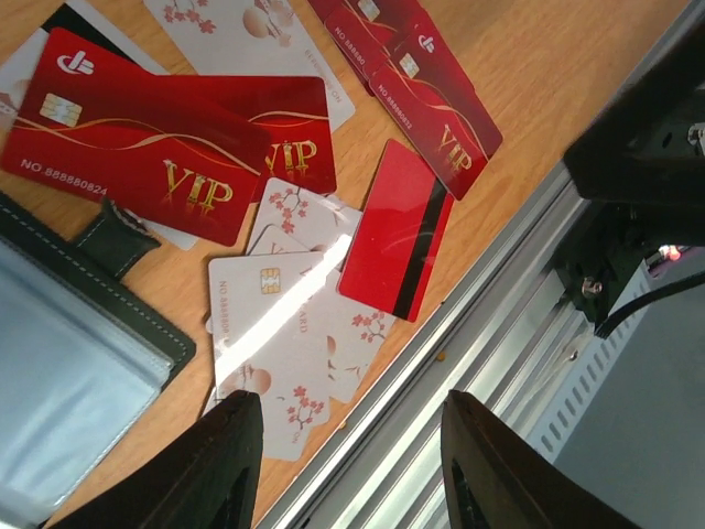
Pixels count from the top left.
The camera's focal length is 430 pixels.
Operator: What is the forward (approach-axis) distance from the jaw tips to the card holder near (89,355)? Use inches. A rough figure will do.
Robot: 2 in.
Operator: Is the thin bright red card near (422,85) inside 3 in of the manipulator's finger tips?
1. Yes
2. No
Robot: 2
Operator: hand lined up w/ the top white VIP card near (238,38) to within 2 in?
1. Yes
2. No
Robot: 2
Operator: lateral delta fingertips to the card holder near (89,355)
1. left 4 in
2. right 4 in
Robot: 1
